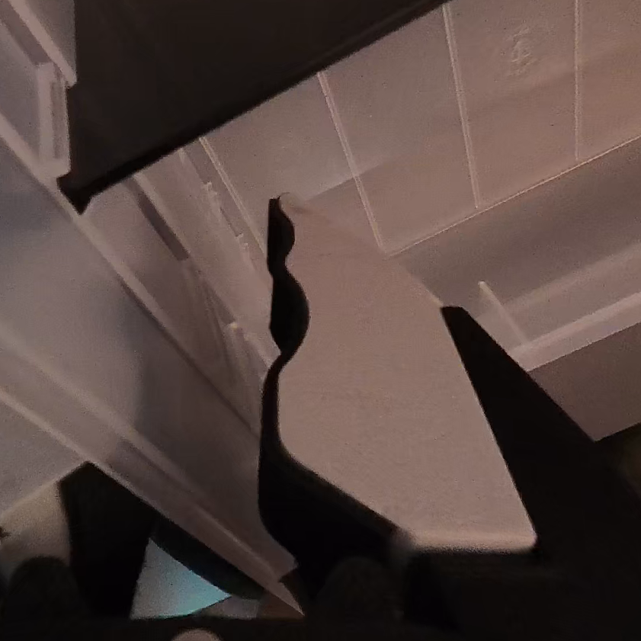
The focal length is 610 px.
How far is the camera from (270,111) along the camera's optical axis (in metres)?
0.16

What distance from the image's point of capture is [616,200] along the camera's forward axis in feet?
0.69

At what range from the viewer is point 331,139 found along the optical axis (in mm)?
171

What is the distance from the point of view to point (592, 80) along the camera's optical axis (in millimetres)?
190

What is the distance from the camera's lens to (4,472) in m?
0.07

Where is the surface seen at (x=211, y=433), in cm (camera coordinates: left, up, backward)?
(1.8, -1.7, -9.5)

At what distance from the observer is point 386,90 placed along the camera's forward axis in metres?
0.17

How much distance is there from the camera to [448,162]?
195 mm

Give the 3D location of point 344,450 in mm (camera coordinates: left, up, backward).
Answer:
(-2, -15, -76)

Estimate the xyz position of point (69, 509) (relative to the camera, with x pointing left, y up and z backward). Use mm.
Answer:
(28, -20, -67)

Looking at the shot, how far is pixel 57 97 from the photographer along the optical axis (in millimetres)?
76

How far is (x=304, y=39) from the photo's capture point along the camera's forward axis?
2.79 inches
